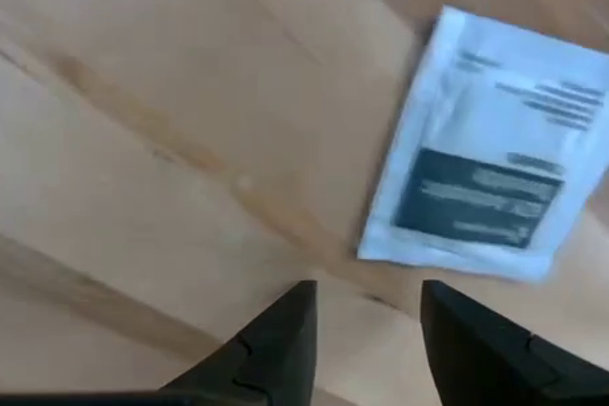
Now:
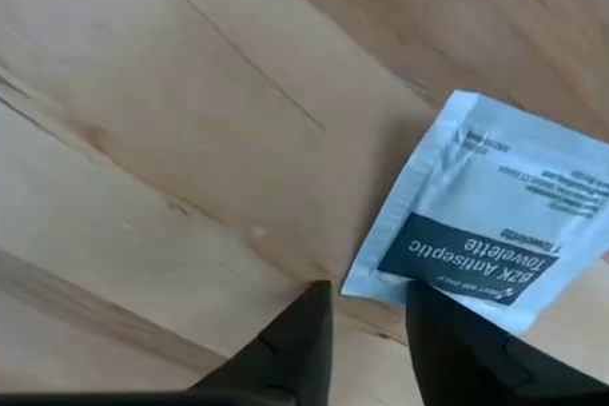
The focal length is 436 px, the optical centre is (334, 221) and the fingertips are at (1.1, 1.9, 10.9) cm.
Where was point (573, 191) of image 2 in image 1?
[566, 102]
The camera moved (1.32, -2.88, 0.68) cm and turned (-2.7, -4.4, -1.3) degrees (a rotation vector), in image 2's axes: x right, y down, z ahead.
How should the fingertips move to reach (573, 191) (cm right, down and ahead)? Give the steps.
Same point in image 1: (566, 102)
Lens distortion: small
With the camera's turn undone = (566, 102) rotated by (2.7, 4.4, 1.3) degrees = (618, 80)
Parallax in y = 80 - 191 = -111 px
Pixels from centre = 80 - 221 = -141 px
Depth = (focal length * move down - pixels from centre * move ahead) / parallax = (436 * (-2.88) - (-141) * 0.68) / (-111) = (-1255.68 - (-95.88)) / (-111) = -1159.8 / (-111) = 10.4 cm
Right of the camera = (x - centre x) * depth / focal length = (573 - 334) * 10.4 / 436 = 5.7 cm
Down from the camera = (y - centre y) * depth / focal length = (191 - 221) * 10.4 / 436 = -0.7 cm
Offset = (right, down, depth) - fingertips = (5.7, -0.7, 10.4) - (1.1, 1.9, 10.9) = (4.6, -2.6, -0.5) cm
Between the fingers? no
